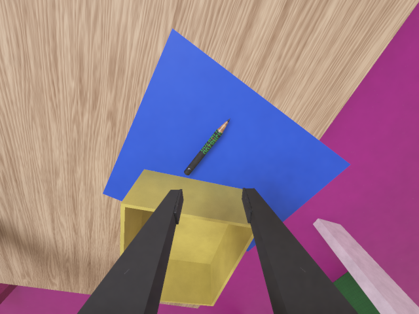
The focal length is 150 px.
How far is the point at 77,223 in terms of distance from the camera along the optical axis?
1.059 ft

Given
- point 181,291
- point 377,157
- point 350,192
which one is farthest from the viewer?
point 350,192

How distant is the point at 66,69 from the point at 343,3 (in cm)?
34.9

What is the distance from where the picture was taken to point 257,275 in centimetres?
161.1

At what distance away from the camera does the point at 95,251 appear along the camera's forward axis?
0.37 metres

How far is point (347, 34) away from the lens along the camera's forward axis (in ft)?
0.63

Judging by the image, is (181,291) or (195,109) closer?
(195,109)

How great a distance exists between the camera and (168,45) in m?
0.19

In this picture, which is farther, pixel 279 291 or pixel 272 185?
pixel 272 185

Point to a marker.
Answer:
(205,148)

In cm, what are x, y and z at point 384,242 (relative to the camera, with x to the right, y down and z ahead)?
(162.4, 80.2, 141.8)

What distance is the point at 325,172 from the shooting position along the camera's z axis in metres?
0.28

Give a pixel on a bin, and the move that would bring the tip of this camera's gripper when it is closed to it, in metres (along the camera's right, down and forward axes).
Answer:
[195, 239], offset (-0.037, 0.158, 0.215)

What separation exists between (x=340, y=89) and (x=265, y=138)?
12.2cm

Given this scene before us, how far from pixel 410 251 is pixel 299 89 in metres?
2.46

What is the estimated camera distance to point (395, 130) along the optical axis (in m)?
0.92

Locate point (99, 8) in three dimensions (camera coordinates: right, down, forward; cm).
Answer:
(-12.6, -16.9, 17.4)

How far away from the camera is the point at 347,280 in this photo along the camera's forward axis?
63.01 inches

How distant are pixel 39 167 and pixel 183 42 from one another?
31.5cm
